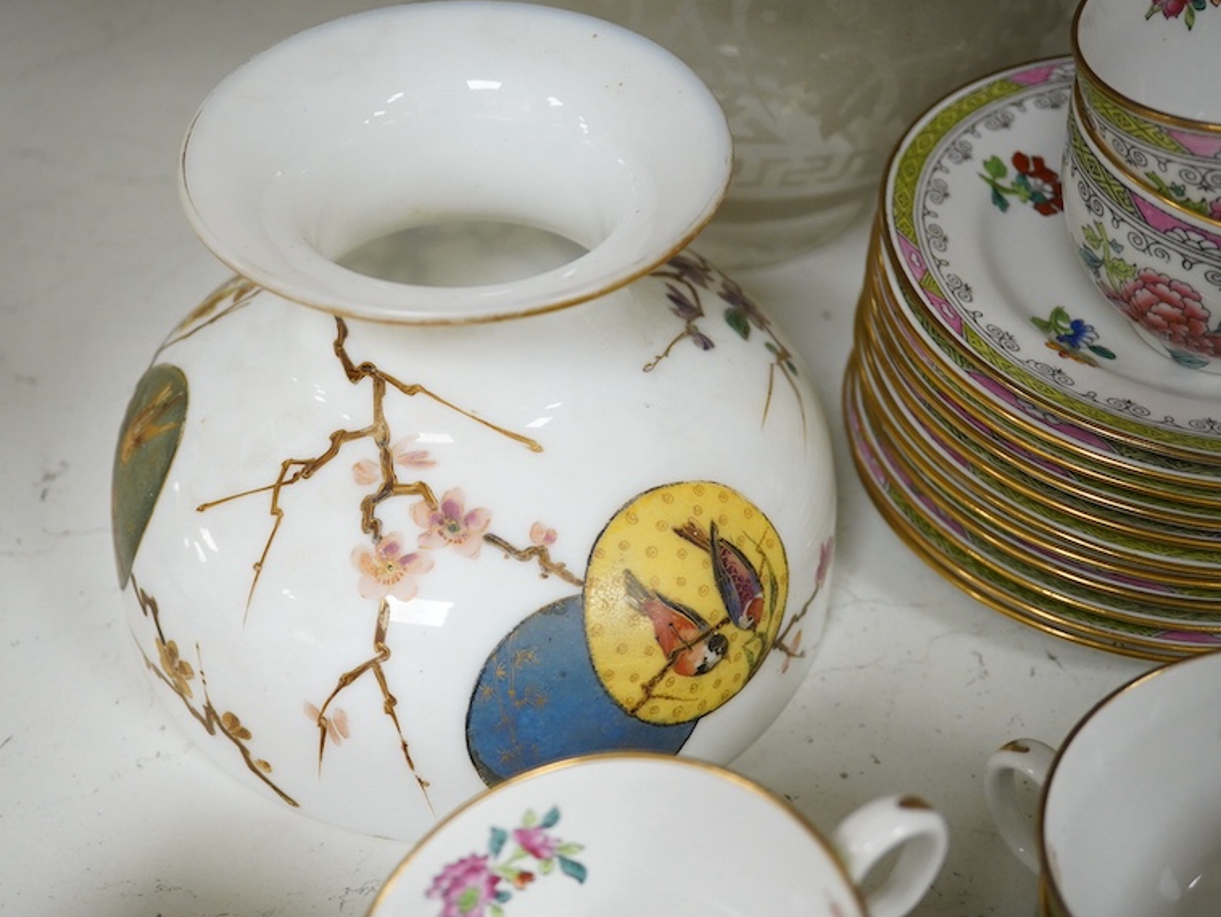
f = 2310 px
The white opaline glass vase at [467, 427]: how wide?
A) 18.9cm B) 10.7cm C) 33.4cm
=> A) 18.9cm
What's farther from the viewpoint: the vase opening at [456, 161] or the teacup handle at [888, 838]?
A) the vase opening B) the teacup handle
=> A) the vase opening
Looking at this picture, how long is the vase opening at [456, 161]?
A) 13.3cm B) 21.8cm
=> A) 13.3cm
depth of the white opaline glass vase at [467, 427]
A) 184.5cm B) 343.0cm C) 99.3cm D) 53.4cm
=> D) 53.4cm
